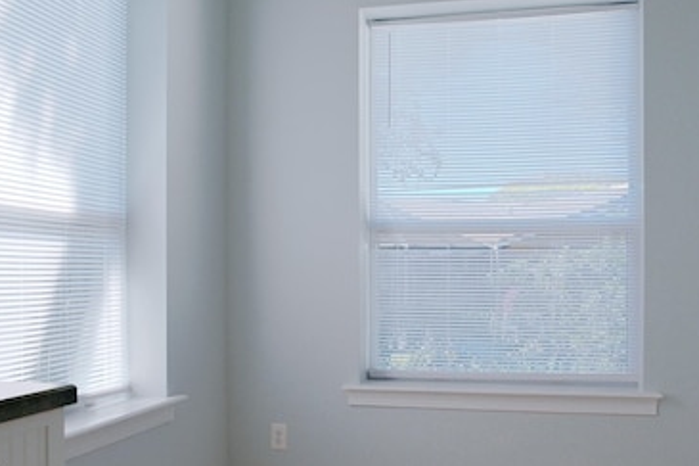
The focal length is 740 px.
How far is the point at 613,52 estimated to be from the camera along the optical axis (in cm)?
325

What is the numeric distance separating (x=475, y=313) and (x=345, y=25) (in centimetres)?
144

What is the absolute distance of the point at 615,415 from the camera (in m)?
3.07

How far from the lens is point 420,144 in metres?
3.46

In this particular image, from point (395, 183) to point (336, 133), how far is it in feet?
1.17

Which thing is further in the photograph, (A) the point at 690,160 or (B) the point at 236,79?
(B) the point at 236,79

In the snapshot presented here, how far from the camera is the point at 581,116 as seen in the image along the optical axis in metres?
3.27

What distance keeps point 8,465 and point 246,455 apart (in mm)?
2321

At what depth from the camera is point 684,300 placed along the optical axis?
3.03m

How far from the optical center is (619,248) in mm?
3215

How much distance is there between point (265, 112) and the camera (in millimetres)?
3540

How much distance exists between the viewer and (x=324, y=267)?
343 centimetres

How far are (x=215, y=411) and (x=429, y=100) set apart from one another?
1741 millimetres

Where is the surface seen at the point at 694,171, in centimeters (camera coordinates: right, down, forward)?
(143, -25, 304)

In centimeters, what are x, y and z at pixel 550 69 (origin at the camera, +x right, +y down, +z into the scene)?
(90, -72, 332)

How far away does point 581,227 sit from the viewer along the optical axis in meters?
3.24

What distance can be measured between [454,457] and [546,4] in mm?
2046

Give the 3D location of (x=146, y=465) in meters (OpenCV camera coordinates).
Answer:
(-0.77, 0.89, 2.83)

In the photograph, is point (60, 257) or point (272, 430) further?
point (272, 430)

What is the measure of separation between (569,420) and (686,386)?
19.6 inches
